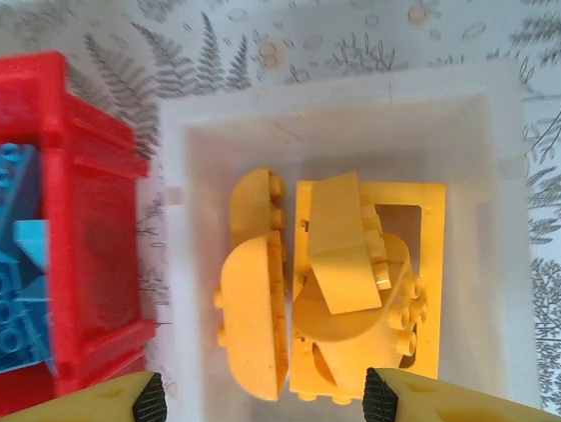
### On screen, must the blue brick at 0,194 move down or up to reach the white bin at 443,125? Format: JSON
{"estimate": "up"}

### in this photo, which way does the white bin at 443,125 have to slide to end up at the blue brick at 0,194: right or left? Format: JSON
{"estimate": "left"}

